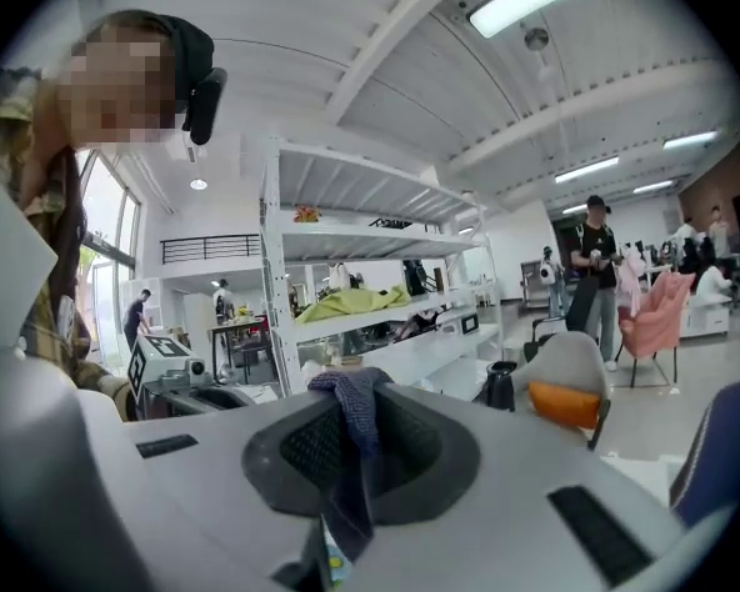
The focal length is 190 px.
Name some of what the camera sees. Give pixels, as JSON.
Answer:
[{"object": "cloth", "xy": [358, 419]}]

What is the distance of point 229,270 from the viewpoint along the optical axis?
543.9 centimetres

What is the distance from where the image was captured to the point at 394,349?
60.65 inches

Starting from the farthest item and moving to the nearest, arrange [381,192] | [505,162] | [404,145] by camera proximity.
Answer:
[505,162] > [404,145] > [381,192]

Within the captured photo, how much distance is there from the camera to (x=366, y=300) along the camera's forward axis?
105.0cm

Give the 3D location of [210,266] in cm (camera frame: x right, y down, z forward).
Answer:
(-531.4, -96.5, 515.5)

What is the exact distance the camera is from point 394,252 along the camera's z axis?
1.590 m

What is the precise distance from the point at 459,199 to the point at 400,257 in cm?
78.9

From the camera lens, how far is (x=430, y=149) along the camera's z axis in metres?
2.129

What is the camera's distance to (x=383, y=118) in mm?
1554

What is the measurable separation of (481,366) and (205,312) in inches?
132.01

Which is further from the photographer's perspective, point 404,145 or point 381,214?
point 404,145

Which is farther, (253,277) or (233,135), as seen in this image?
(253,277)

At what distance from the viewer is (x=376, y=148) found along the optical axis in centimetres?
178.1

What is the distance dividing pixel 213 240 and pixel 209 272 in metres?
1.126

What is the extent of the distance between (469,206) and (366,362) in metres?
1.805

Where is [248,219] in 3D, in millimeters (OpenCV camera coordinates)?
(-4214, -2657, 5593)

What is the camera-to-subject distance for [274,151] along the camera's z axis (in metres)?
0.663
